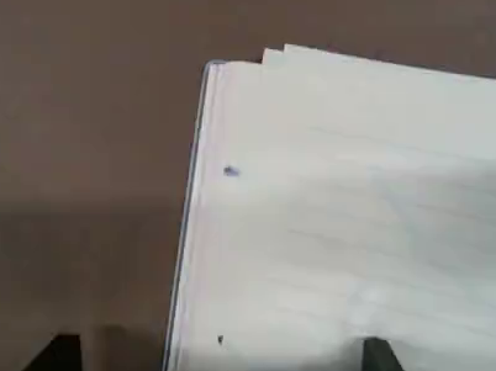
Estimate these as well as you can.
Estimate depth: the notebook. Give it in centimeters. Approximately 14.1 centimetres
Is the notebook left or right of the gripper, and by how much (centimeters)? Right: 6.7 centimetres
